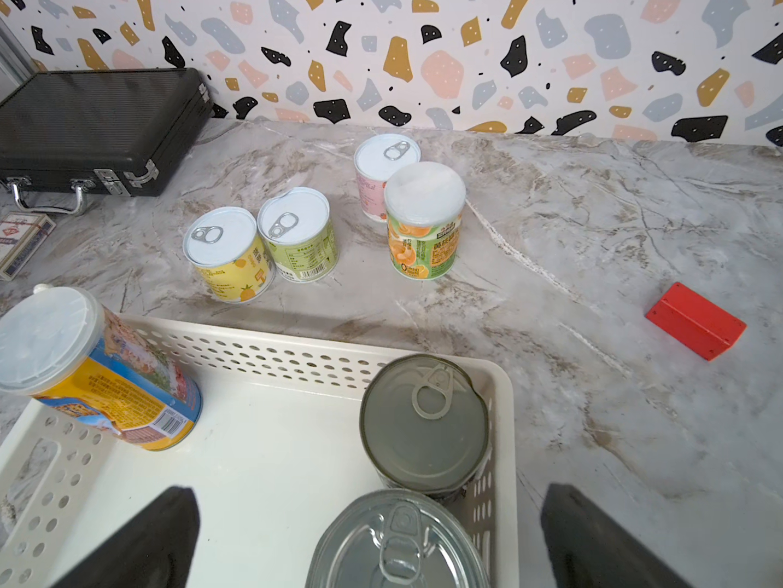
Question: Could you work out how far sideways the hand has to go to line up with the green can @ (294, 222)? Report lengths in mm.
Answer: Left: 82 millimetres

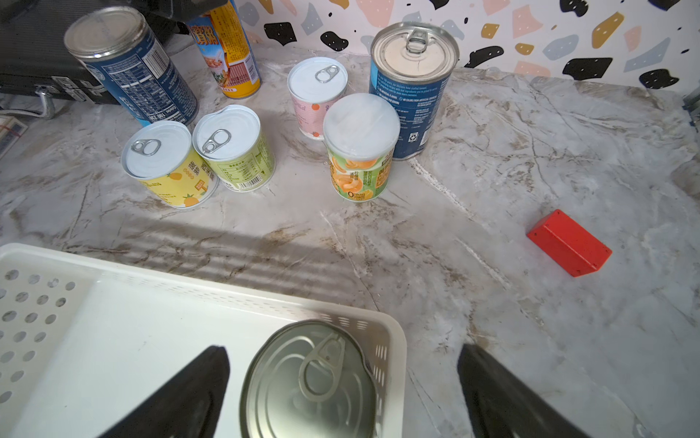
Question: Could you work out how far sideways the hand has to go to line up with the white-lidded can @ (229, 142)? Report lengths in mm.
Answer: Left: 128 millimetres

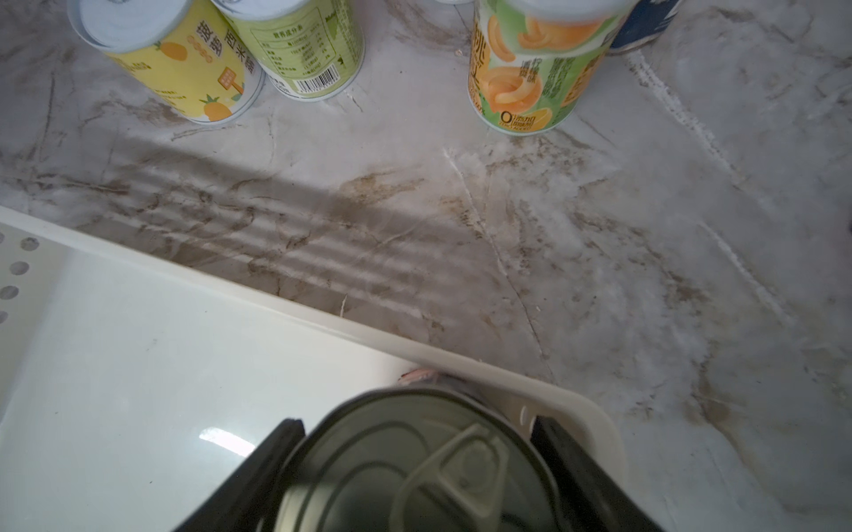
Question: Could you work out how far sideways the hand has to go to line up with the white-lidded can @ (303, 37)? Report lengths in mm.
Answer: Left: 67 millimetres

